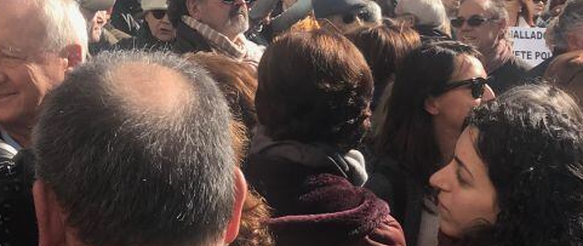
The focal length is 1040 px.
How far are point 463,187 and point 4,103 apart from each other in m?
1.18

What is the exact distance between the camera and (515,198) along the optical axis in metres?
2.50

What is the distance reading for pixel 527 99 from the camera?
2.64 m

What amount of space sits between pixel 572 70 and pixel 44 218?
10.8 feet

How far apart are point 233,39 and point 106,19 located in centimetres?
131

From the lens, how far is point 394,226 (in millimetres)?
2968

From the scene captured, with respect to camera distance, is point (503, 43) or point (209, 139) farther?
point (503, 43)

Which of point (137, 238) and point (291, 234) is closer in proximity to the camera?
point (137, 238)

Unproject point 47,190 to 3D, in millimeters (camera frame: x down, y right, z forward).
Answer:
(104, -367, 1543)

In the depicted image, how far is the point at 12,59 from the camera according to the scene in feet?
8.76

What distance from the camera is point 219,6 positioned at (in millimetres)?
5044

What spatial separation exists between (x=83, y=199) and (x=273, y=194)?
1.50 meters

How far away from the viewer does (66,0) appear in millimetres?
2807

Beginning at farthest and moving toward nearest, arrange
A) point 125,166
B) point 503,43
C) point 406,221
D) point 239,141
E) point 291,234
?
point 503,43
point 406,221
point 291,234
point 239,141
point 125,166

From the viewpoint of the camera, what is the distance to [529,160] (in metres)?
2.54

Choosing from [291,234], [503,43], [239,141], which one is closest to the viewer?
[239,141]

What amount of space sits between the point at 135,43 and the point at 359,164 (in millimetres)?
2594

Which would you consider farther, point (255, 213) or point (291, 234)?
point (291, 234)

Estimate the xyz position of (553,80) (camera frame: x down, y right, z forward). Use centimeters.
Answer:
(-17, 102, 426)

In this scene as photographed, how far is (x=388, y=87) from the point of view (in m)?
4.33

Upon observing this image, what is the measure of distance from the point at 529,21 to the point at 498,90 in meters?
2.70

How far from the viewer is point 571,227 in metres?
2.48

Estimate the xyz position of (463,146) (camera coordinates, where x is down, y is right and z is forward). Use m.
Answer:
(0.06, 0.43, 2.72)
